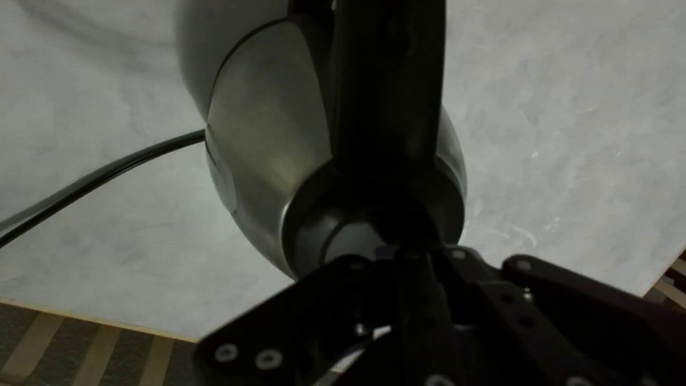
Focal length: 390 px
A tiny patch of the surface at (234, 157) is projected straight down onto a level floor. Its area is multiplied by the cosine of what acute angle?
around 69 degrees

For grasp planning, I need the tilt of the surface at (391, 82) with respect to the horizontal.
around 10 degrees

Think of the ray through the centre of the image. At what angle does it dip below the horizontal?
around 60 degrees

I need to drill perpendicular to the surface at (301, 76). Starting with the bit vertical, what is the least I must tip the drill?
around 73 degrees

